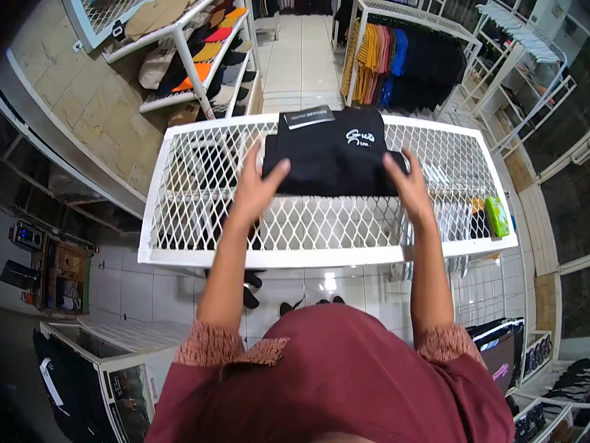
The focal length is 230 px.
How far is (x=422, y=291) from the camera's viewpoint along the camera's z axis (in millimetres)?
354

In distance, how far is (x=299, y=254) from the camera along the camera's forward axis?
0.757 m

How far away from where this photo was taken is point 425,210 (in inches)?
13.52

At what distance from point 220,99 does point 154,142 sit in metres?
0.373

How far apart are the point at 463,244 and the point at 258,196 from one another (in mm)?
459

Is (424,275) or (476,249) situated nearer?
(424,275)

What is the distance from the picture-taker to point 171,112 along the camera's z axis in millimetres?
777

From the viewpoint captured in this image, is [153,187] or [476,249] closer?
[476,249]

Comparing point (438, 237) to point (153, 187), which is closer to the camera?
point (438, 237)

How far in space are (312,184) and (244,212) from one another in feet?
0.495

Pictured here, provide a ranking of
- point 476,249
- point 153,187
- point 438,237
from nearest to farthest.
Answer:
1. point 438,237
2. point 476,249
3. point 153,187

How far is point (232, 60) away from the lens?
106.6 cm

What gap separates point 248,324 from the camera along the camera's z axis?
4.453ft

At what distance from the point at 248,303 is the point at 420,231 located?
2.541 feet

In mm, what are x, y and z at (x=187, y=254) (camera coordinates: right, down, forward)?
(-229, 69, 442)

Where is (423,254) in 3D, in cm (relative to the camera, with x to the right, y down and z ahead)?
(22.7, 6.0, 35.3)

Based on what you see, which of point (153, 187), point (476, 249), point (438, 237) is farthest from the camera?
point (153, 187)

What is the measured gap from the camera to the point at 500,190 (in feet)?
1.476

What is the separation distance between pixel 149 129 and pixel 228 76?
563 millimetres

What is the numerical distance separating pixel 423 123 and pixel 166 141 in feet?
2.414

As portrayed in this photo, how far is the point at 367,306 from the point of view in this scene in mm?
1387

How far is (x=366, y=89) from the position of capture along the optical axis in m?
1.587

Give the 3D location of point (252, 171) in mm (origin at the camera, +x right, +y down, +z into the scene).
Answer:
(-73, -85, 380)
